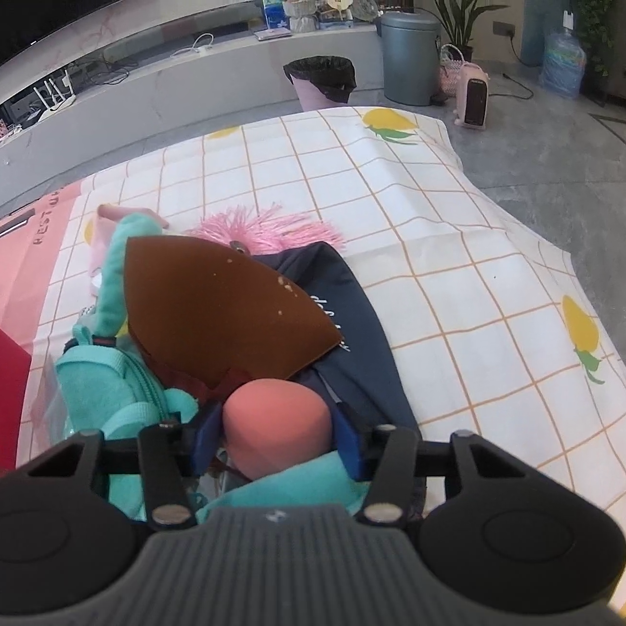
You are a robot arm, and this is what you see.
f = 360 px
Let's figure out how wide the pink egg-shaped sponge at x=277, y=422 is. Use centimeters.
3.8 cm.

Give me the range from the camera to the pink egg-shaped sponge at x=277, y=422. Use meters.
0.117 m.

